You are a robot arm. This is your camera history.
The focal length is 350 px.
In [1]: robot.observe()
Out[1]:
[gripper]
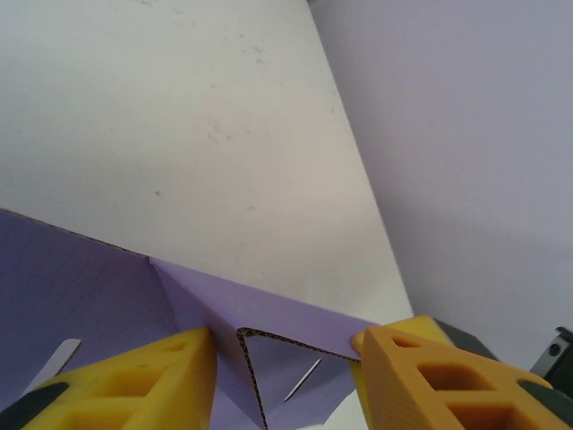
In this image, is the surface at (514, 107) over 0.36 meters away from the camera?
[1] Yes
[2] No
[1]
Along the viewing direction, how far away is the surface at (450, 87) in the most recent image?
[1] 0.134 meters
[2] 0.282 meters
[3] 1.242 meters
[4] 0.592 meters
[4]
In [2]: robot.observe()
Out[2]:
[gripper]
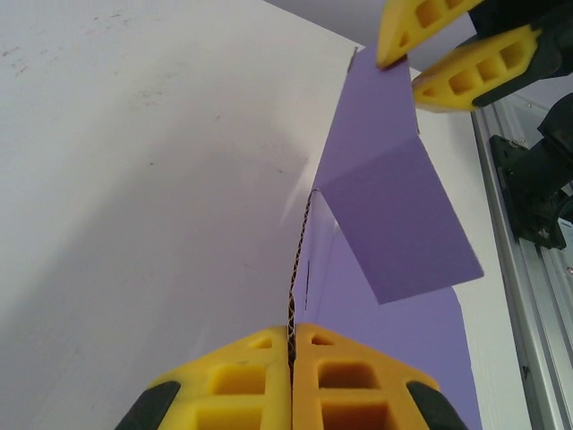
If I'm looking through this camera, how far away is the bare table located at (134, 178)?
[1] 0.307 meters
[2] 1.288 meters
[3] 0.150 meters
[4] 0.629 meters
[1]
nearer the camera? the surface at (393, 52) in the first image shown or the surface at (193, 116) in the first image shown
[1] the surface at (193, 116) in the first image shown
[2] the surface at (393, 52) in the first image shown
[1]
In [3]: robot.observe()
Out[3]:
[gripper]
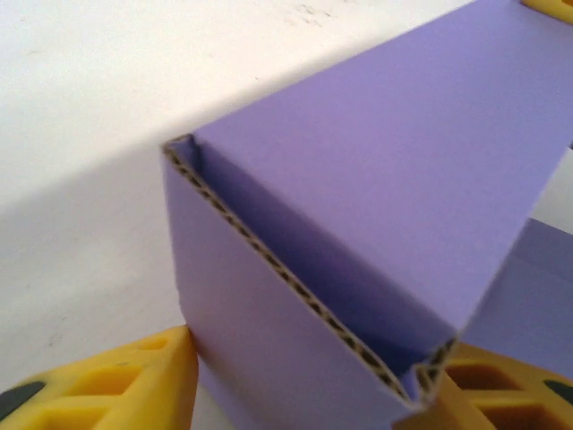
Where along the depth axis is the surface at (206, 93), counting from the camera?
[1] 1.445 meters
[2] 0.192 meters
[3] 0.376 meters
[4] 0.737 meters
[2]
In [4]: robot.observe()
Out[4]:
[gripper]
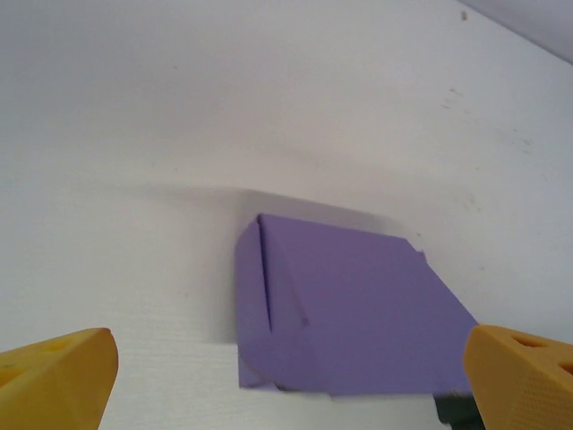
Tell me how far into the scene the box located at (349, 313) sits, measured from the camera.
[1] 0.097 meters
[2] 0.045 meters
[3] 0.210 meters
[3]
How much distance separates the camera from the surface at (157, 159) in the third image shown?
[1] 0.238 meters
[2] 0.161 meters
[2]
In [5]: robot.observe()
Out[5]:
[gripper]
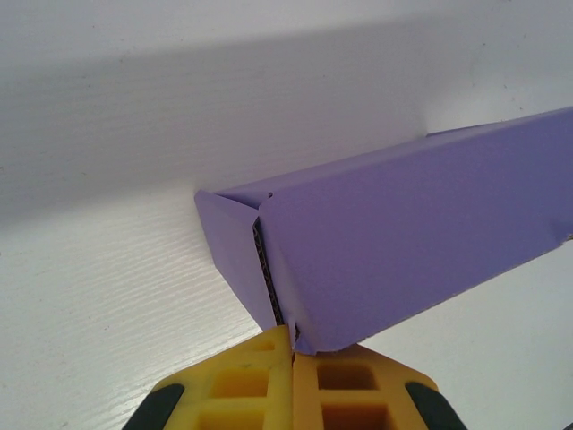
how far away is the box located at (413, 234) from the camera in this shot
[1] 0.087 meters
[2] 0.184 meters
[1]
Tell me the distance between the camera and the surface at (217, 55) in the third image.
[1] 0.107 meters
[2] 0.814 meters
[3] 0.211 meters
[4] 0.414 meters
[3]
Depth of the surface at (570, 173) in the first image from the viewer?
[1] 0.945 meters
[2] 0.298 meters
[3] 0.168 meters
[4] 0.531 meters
[4]
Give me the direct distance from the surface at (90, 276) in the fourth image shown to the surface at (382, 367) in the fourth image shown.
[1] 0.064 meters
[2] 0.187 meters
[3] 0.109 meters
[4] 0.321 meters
[2]
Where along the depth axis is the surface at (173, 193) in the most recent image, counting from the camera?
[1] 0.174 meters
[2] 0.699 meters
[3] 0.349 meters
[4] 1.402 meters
[1]
